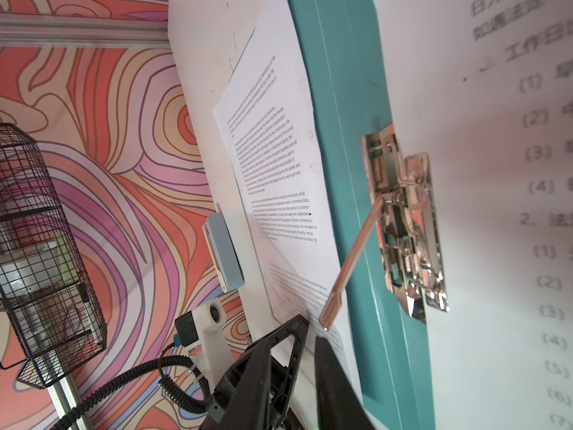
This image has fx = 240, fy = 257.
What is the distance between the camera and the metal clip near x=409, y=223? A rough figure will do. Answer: 12 cm
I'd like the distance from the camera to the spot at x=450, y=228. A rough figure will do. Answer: 10 cm
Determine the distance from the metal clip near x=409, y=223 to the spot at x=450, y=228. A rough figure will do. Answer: 2 cm
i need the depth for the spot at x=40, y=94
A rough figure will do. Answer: 47 cm
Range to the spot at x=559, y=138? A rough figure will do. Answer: 7 cm
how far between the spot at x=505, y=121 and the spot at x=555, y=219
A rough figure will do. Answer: 3 cm
